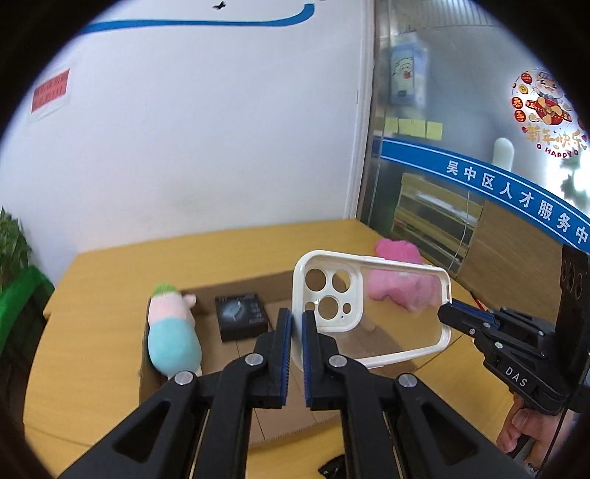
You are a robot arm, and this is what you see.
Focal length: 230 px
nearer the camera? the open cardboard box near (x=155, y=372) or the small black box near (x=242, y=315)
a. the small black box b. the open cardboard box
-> b
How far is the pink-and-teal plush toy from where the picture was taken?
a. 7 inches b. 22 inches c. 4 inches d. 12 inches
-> d
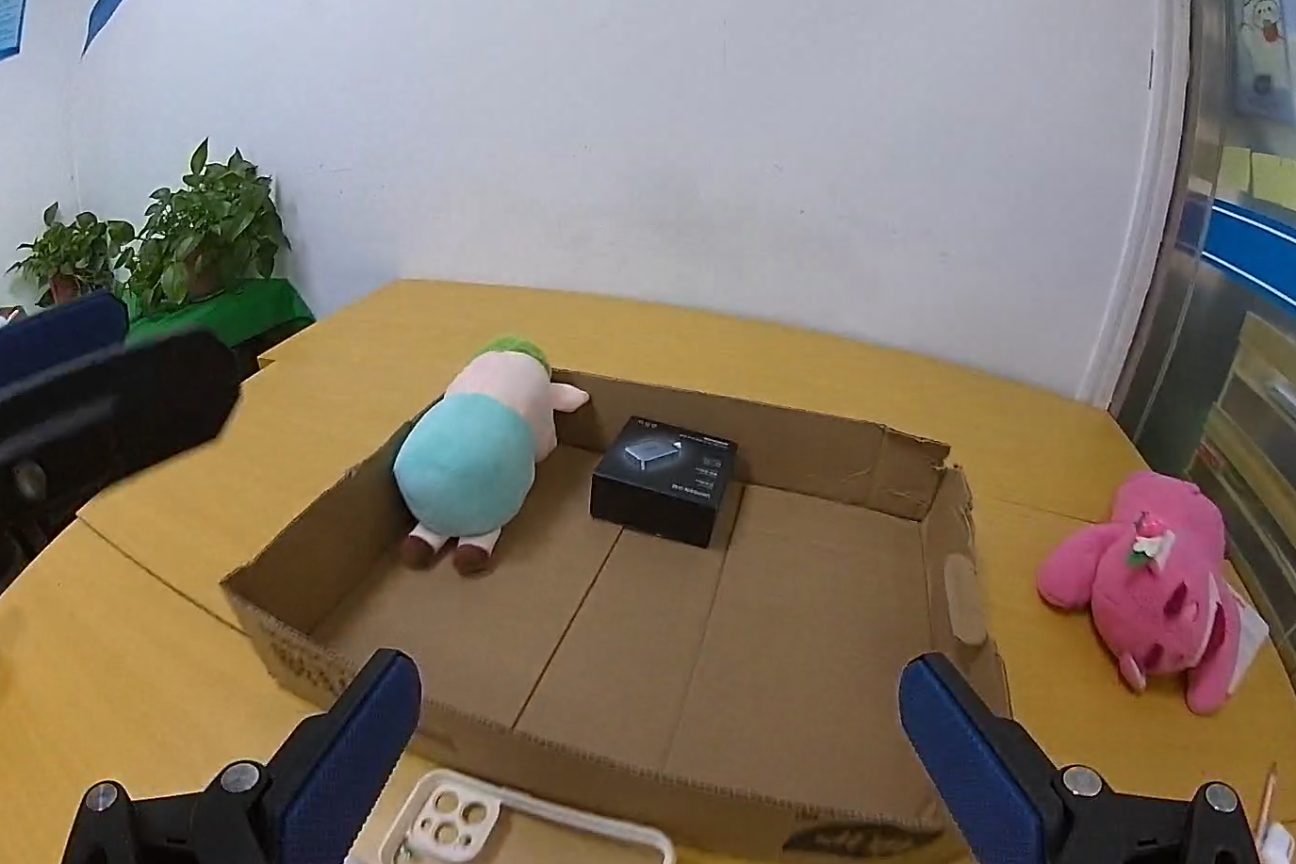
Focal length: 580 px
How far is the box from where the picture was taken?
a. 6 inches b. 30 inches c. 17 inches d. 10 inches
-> c
